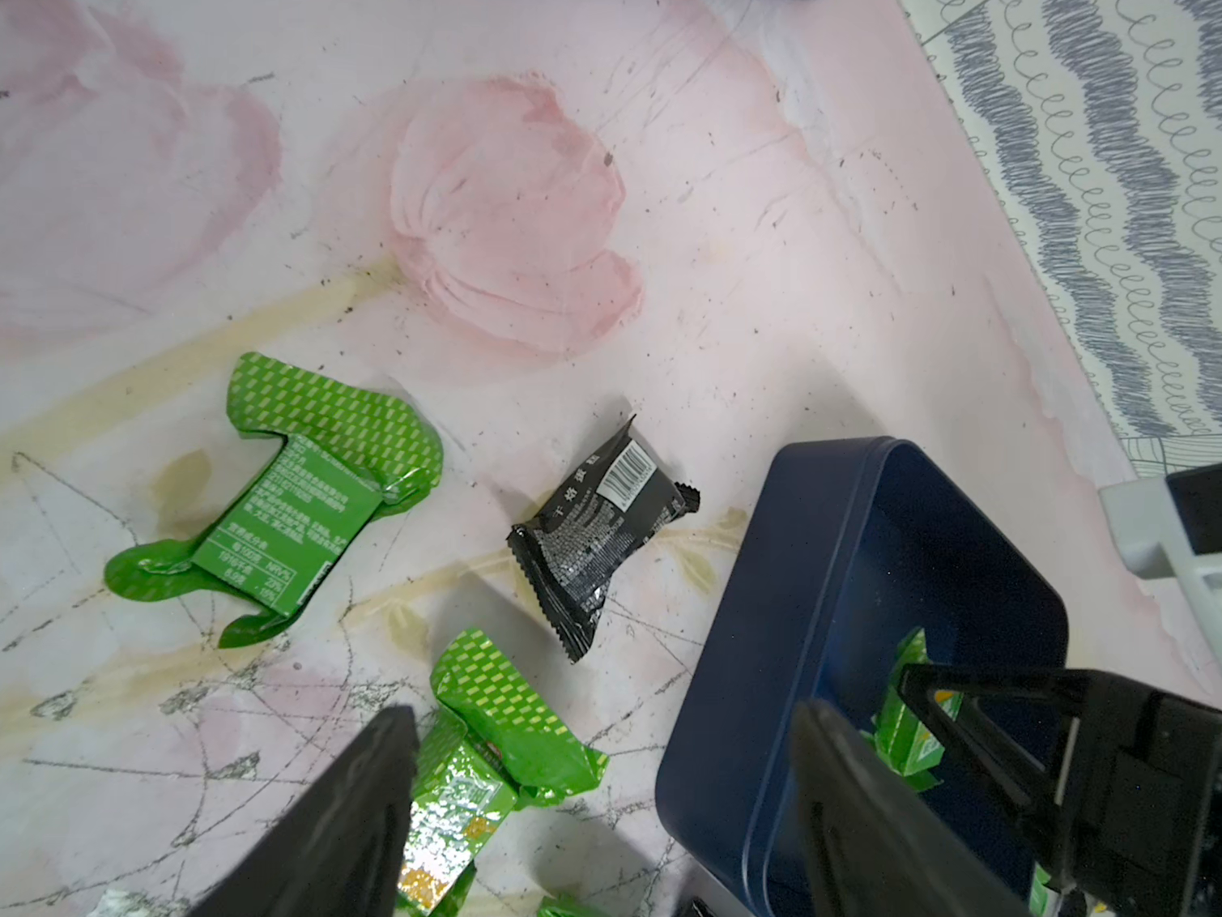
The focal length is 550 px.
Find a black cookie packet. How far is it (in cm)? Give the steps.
Location: (618, 498)
Edges: (538, 600), (669, 478)
Size in the image = √((669 - 538)² + (600 - 478)²) = 179 px
Real size ≈ 6.7 cm
Distance = focal length · real size / size in the image = 550 · 6.7 / 179 = 20.6 cm
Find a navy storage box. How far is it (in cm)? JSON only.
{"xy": [958, 583], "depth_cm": 34.4}
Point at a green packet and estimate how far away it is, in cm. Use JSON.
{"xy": [353, 468], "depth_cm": 17.5}
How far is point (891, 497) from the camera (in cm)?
29.8
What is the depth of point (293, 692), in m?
0.172
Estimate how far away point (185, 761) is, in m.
0.157
